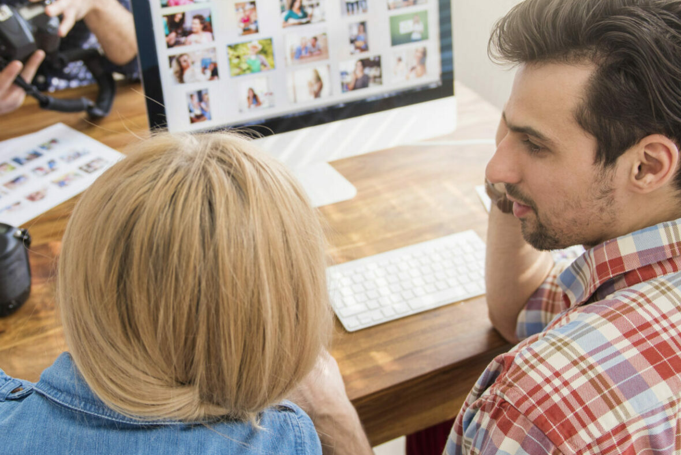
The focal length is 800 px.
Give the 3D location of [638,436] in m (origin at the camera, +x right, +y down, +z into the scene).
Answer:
(0.29, 0.20, 0.82)

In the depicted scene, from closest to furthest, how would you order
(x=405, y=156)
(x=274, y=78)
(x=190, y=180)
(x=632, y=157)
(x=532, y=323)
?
(x=190, y=180), (x=632, y=157), (x=532, y=323), (x=274, y=78), (x=405, y=156)

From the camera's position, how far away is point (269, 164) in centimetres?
79

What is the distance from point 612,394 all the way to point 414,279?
0.49 metres

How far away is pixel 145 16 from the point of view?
47.5 inches

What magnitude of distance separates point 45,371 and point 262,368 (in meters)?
0.22

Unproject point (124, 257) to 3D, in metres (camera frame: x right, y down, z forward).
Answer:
(-0.20, 0.03, 0.73)

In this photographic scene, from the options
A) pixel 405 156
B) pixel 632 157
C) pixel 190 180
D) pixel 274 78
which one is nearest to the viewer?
pixel 190 180

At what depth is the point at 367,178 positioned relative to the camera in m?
1.53

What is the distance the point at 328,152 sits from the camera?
1.44 metres

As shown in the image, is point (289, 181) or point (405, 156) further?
point (405, 156)

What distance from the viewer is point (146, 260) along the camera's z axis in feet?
2.36

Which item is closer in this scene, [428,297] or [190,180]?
[190,180]

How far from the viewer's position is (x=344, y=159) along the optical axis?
158 cm

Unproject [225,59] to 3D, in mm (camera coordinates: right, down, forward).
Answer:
(-190, -276, 1297)

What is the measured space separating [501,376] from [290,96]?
2.24 ft

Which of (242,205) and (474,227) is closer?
(242,205)

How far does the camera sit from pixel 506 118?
3.30 feet

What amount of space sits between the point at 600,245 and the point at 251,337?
45 cm

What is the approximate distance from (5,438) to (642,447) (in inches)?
24.4

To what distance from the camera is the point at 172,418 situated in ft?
2.52

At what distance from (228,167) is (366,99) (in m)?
0.72

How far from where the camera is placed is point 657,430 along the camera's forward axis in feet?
2.70
